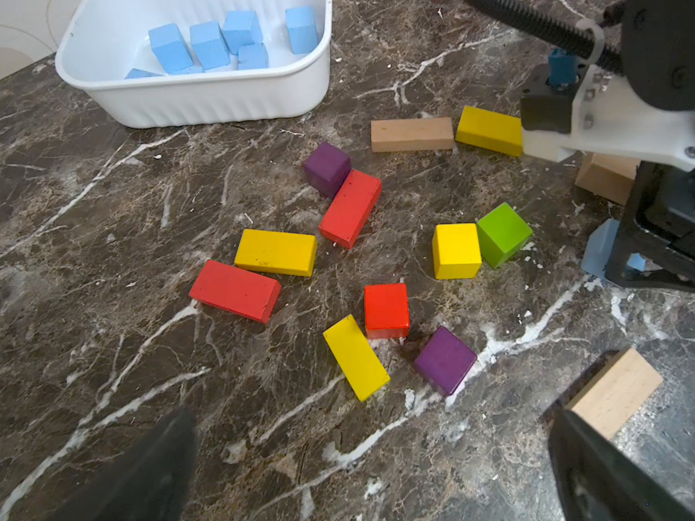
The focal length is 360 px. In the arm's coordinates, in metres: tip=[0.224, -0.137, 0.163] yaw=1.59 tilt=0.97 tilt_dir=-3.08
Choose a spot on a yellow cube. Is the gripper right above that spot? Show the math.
Yellow cube: pixel (455, 250)
Where the gripper would land: (386, 429)
Error right in the image ≈ 0.052 m
Error up in the image ≈ 0.106 m
Image right, in the arm's axes = (cos(yaw), sin(yaw)) = (cos(1.59), sin(1.59)) = (-0.019, 1.000)
Image up, in the arm's axes = (-sin(yaw), cos(yaw)) = (-1.000, -0.019)
Move = error right × image right + error up × image up = 0.052 × (-0.019, 1.000) + 0.106 × (-1.000, -0.019) = (-0.107, 0.050) m
New position = tip + move = (0.224, -0.137) + (-0.107, 0.050) = (0.117, -0.087) m
Length of the move = √((-0.107)² + 0.050²) = 0.118 m
Lined up (within 0.02 m)? 0.118 ≥ 0.02, so no
